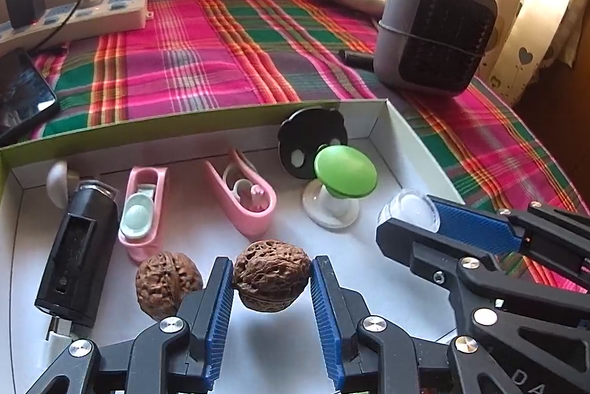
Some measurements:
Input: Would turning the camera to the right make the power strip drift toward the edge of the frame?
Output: yes
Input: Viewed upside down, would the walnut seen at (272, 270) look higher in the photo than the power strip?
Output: yes
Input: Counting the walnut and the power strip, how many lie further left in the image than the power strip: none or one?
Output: none
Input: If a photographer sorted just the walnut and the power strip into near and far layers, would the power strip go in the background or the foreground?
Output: the background
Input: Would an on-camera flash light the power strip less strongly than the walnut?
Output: yes
